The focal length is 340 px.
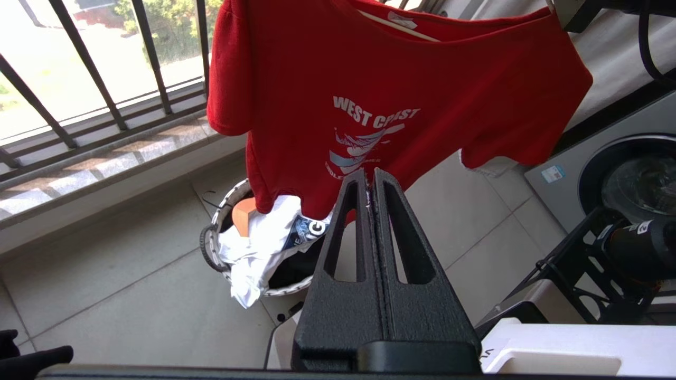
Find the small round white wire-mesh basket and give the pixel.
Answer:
[212,247]

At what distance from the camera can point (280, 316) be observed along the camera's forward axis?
1289 mm

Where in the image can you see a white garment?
(254, 254)
